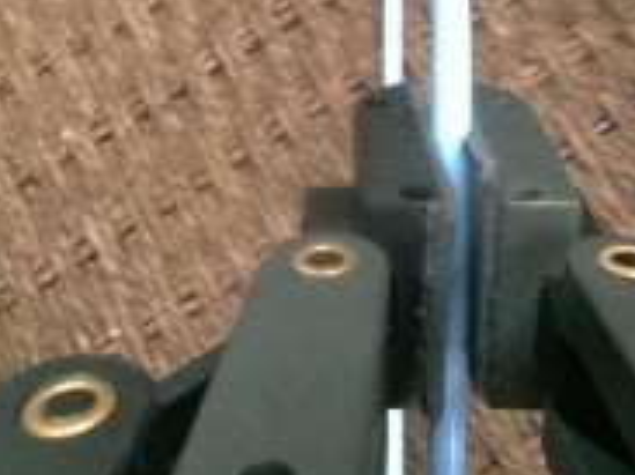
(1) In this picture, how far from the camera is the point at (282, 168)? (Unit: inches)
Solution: 7.5 inches
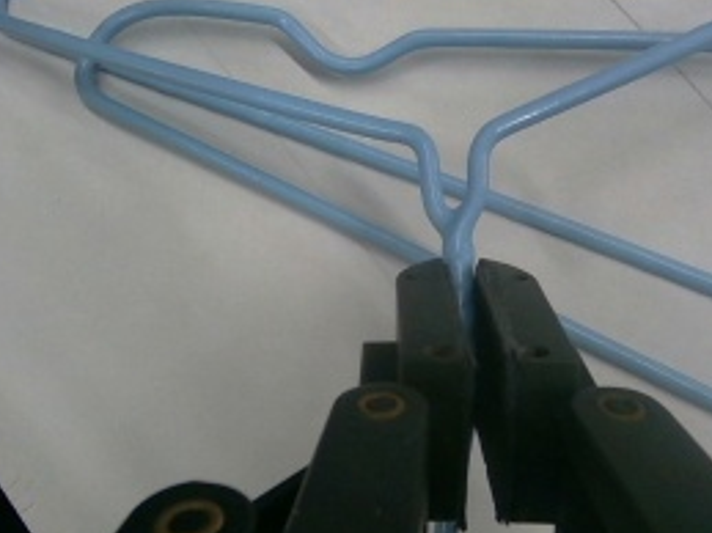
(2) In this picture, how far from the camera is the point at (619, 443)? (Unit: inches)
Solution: 2.3 inches
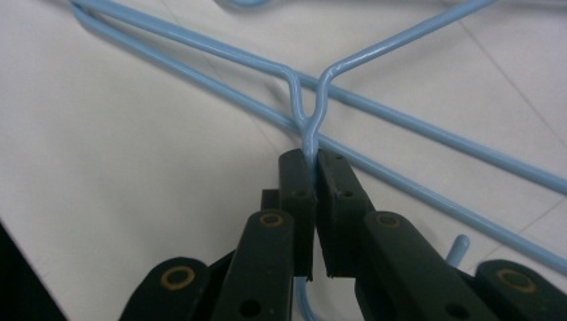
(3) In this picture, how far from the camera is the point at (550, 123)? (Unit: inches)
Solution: 4.5 inches
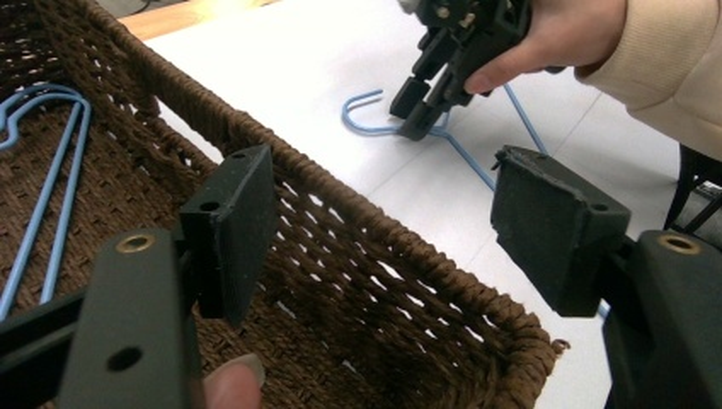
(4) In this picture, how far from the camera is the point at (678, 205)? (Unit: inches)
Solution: 14.1 inches
